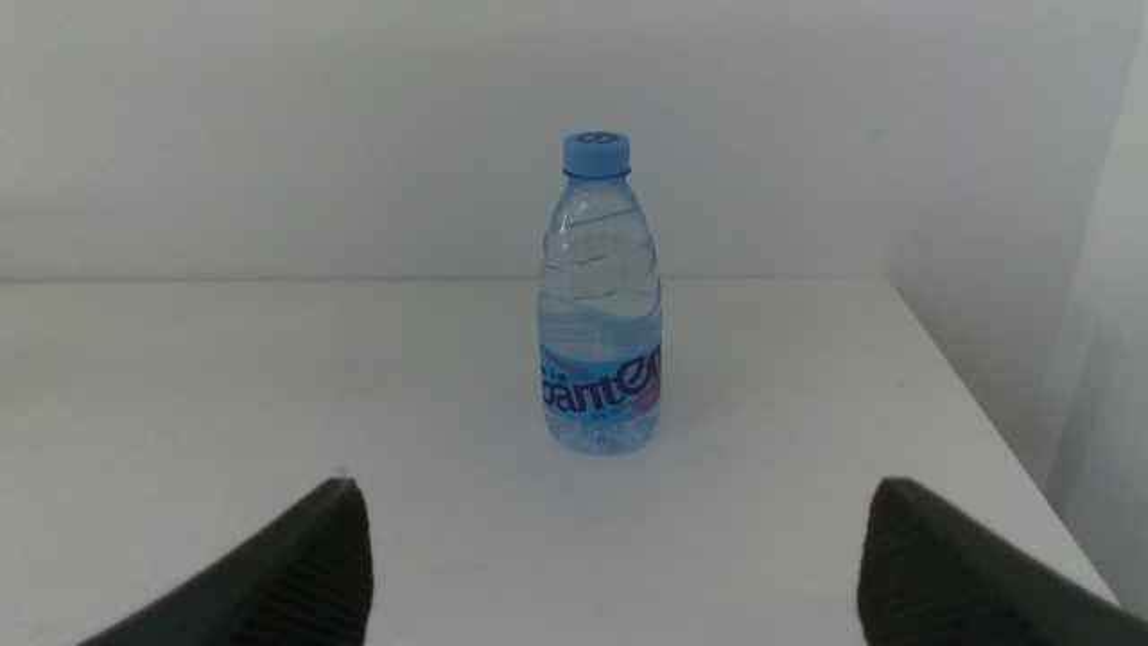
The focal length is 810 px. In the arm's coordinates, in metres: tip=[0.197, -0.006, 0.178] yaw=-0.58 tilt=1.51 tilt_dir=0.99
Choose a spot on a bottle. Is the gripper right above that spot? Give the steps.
Bottle: pixel (600, 284)
Spot straight below the gripper: below the picture
Error right in the picture ~ 0.005 m
Error up in the picture ~ 0.279 m
Picture right, in the arm's axes = (cos(yaw), sin(yaw)) = (cos(-0.58), sin(-0.58)) = (0.836, -0.548)
Picture up, in the arm's axes = (-sin(yaw), cos(yaw)) = (0.548, 0.836)
Move = error right * picture right + error up * picture up = 0.005 * (0.836, -0.548) + 0.279 * (0.548, 0.836) = (0.157, 0.231) m
Target = tip + move = (0.197, -0.006) + (0.157, 0.231) = (0.354, 0.225) m
Distance to move = sqrt(0.157**2 + 0.231**2) = 0.279 m
Lined up (within 0.02 m)? 0.279 >= 0.02, so no
